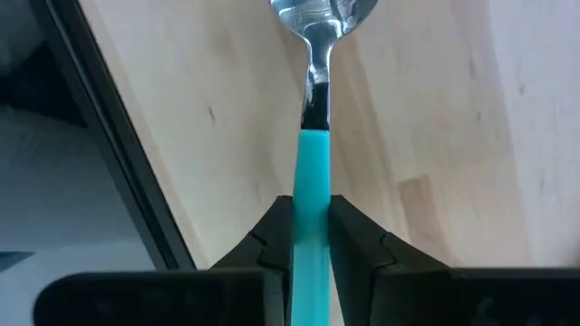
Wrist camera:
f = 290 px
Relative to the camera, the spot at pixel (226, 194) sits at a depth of 5 inches.
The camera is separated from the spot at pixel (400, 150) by 5 inches.
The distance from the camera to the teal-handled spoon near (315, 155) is 4 inches.
